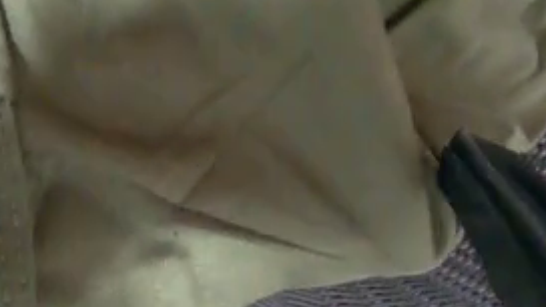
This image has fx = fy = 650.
If I'm looking through this camera, how far away is pixel 241,213? It's about 15.9 centimeters away.
What's the z-distance of pixel 181,227 from the camera? Depth: 15.5 centimeters.
What is the depth value of pixel 135,267? Depth: 15.8 centimeters.
What depth does the camera see pixel 223,143 at? 15.5 centimeters from the camera.
